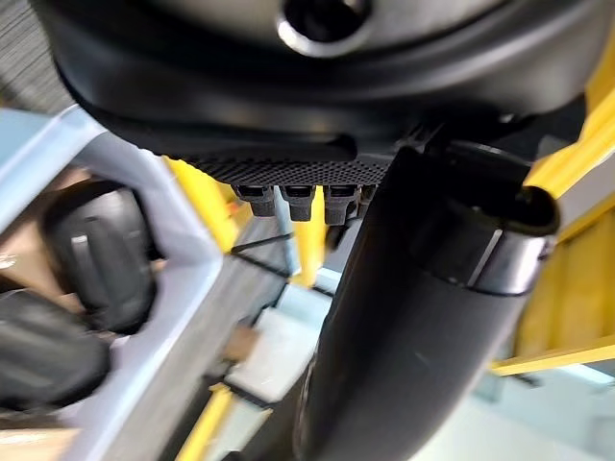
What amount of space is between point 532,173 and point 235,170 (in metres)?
0.40

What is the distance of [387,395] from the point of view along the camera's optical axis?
64 mm

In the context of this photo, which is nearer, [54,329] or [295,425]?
[295,425]

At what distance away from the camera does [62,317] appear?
0.43 metres

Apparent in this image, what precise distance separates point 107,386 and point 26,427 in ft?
0.44

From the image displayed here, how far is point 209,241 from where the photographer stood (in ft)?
1.88

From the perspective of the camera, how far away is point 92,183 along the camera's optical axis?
399 mm

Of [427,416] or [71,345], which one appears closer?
[427,416]

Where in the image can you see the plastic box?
[171,257]

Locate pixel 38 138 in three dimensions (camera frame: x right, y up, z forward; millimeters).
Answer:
(-254, 94, 257)

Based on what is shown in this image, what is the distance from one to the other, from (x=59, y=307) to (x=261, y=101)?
0.54 m

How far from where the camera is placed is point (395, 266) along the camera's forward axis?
0.176 ft

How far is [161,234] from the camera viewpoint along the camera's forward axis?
20.20 inches

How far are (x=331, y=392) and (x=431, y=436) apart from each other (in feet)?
0.09

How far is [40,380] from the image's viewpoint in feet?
1.38

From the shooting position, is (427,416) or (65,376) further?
(65,376)

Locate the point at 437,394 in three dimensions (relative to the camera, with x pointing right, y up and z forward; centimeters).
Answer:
(2.4, -3.2, 6.1)

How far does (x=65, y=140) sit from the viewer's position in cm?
27.3
